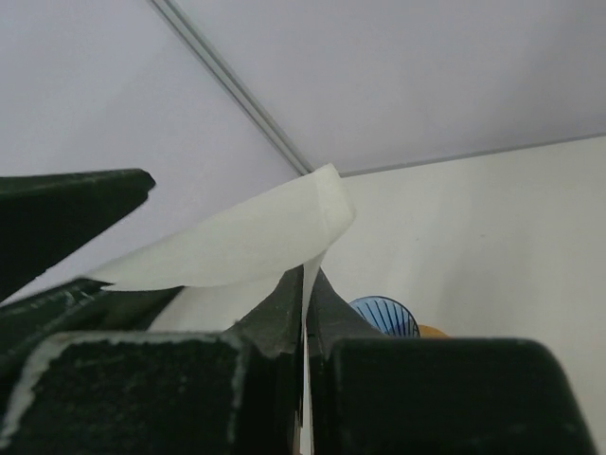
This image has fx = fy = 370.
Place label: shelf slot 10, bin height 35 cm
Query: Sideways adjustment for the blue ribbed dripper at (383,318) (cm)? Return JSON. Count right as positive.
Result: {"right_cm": 6.9}
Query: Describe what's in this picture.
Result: Dark gripper fingers are in front of a plain white surface with a thin off-white sheet at their tips, and a blue ribbed object and a bit of something orange are partly hidden behind them.
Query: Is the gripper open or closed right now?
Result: It looks closed, with the fingers together on the thin white sheet.
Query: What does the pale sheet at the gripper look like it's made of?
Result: Paper or thin fabric
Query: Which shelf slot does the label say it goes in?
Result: Slot 10
